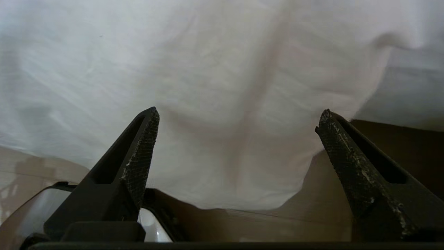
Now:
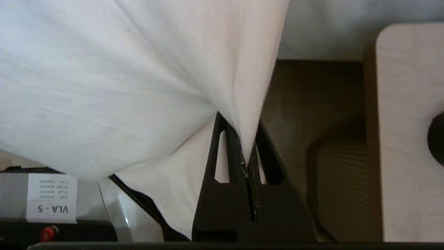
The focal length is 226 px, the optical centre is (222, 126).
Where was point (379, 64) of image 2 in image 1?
out of view
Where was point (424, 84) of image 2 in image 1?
out of view
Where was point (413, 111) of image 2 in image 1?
out of view
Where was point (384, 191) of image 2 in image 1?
out of view
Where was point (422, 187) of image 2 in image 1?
out of view
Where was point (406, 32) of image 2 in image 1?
out of view
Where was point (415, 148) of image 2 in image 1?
out of view
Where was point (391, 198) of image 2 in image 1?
out of view
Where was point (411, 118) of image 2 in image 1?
out of view
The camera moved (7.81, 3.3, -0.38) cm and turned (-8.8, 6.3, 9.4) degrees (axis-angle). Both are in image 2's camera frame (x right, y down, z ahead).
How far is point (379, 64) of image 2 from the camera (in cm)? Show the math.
In image 1: out of view, so can't triangulate
Depth: about 19.3 cm
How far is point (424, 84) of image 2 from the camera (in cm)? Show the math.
In image 1: out of view, so can't triangulate
Depth: about 19.0 cm
